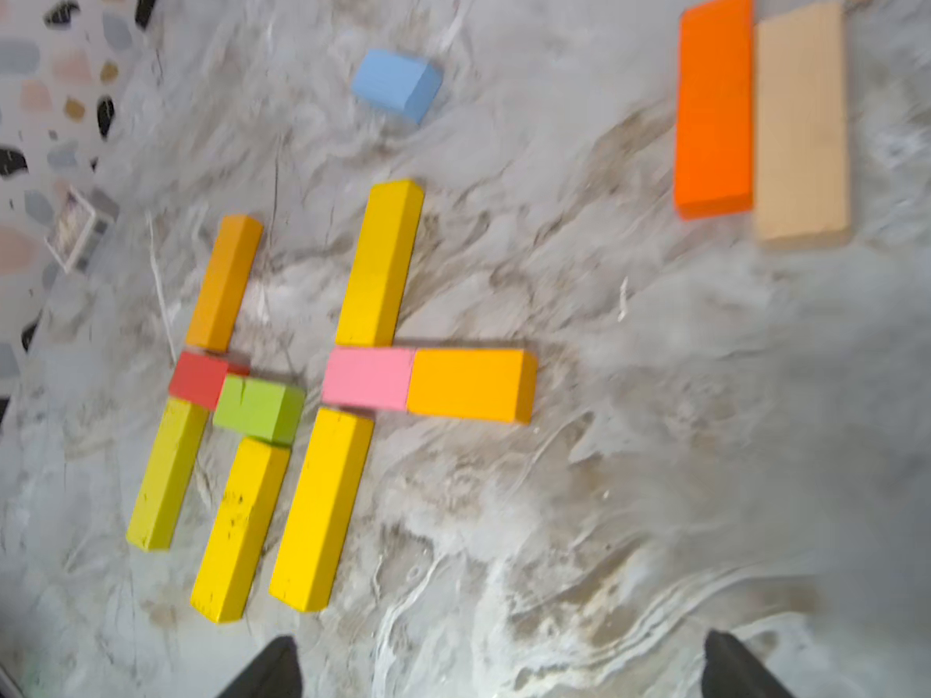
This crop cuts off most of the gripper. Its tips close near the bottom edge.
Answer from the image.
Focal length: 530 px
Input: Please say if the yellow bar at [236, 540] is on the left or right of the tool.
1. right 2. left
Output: 2. left
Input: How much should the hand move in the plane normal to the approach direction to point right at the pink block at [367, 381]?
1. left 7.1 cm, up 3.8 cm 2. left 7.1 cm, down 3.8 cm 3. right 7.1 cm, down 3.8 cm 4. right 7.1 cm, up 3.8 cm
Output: 2. left 7.1 cm, down 3.8 cm
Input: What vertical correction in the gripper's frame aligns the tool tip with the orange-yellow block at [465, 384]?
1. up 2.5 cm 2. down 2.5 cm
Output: 2. down 2.5 cm
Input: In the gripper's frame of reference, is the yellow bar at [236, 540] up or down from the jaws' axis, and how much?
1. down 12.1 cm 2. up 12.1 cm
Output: 1. down 12.1 cm
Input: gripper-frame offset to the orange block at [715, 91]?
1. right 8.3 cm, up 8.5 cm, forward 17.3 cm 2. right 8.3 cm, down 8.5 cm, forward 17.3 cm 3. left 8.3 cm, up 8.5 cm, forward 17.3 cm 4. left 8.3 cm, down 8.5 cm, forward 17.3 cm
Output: 1. right 8.3 cm, up 8.5 cm, forward 17.3 cm
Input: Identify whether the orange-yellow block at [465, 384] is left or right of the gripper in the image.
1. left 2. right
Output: 1. left
